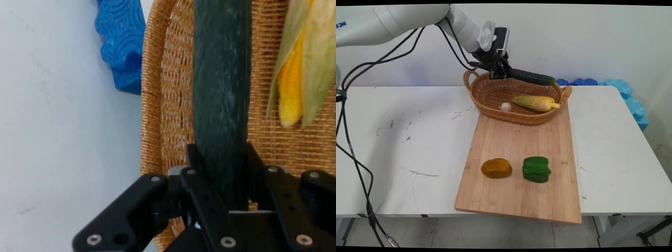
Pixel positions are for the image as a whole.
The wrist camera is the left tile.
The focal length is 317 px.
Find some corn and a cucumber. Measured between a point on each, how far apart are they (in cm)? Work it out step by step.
Corn: pixel (299, 68), depth: about 24.8 cm
Cucumber: pixel (221, 94), depth: about 15.8 cm
Difference across the image: about 8.0 cm
Depth difference = 24.8 - 15.8 = 9.0 cm
Distance = sqrt(difference across the image^2 + depth difference^2) = sqrt(8.0^2 + 9.0^2) = 12.0 cm
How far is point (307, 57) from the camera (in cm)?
23.9
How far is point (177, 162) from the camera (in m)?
0.303
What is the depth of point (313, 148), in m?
0.279
